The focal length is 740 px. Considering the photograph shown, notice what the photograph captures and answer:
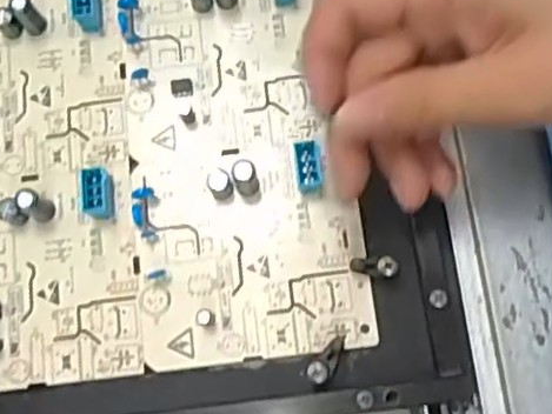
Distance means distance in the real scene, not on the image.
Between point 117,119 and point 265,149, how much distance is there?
0.068 meters

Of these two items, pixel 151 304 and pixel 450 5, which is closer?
pixel 450 5

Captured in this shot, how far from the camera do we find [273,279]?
0.315m

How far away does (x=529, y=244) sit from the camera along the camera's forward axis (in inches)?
11.96

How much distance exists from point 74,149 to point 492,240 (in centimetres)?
18.4

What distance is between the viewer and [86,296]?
31.6cm

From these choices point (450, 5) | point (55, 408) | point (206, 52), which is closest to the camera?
point (450, 5)

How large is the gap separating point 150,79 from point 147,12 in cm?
3.3

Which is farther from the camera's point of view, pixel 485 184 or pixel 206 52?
pixel 206 52

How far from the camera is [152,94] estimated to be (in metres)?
0.336

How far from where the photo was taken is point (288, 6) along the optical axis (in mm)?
341

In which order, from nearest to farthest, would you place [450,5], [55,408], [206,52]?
[450,5], [55,408], [206,52]

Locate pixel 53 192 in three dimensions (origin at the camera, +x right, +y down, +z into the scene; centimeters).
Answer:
(-9.8, -0.6, 32.7)

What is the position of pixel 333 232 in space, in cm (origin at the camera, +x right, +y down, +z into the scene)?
(2.5, 1.1, 31.8)

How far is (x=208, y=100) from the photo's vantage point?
1.095ft

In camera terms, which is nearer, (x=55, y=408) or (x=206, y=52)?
(x=55, y=408)

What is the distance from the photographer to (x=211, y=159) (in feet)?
1.074

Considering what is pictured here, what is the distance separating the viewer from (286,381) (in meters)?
0.302

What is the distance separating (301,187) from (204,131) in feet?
0.170

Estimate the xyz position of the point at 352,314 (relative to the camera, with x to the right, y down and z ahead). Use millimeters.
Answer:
(32, 45, 310)

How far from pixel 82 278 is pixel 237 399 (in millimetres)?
84

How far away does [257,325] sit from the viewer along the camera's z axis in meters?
0.311

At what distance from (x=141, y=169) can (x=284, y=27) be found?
9.2cm
